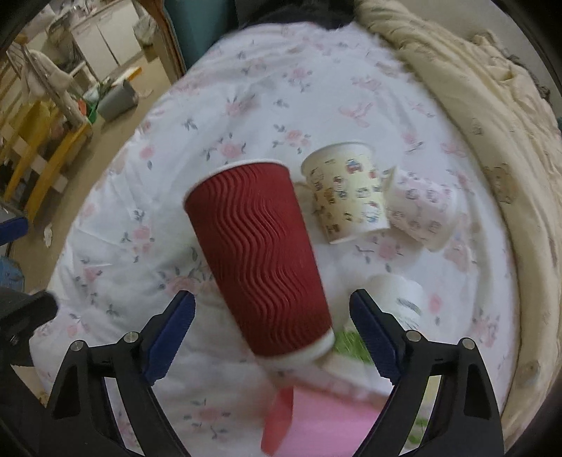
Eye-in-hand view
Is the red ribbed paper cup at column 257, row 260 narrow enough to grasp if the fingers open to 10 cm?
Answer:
Yep.
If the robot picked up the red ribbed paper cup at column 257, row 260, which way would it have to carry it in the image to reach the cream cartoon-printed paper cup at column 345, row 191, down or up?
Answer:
Up.
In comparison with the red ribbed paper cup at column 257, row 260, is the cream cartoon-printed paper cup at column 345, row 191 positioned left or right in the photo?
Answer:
Right.
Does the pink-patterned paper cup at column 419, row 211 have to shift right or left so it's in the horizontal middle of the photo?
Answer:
Left.
